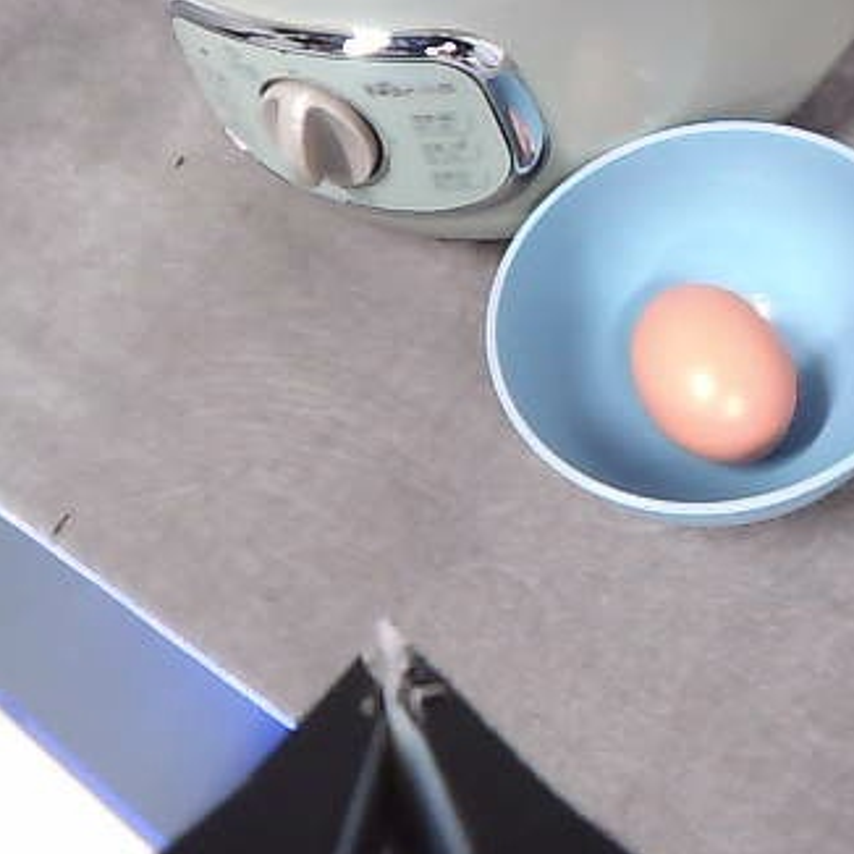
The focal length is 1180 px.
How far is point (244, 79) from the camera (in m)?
0.348
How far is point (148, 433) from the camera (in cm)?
43.1
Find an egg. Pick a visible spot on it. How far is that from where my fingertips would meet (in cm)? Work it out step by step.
Where the fingertips would meet: at (392, 682), depth ≈ 13.4 cm
Egg: at (708, 370), depth ≈ 32.9 cm
Forward = object depth - fingertip depth = 32.9 - 13.4 = 19.5 cm
Right of the fingertips ≈ 8.8 cm
Down from the fingertips ≈ -4.9 cm
Straight-line distance = √(forward² + right² + down²) = √(19.5² + 8.8² + (-4.9)²) = 21.9 cm
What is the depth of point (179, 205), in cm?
47.1
